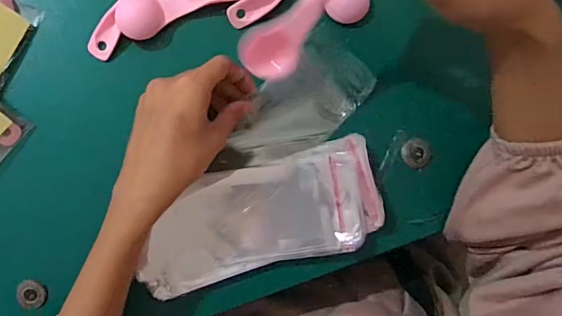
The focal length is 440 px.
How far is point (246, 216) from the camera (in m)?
0.339
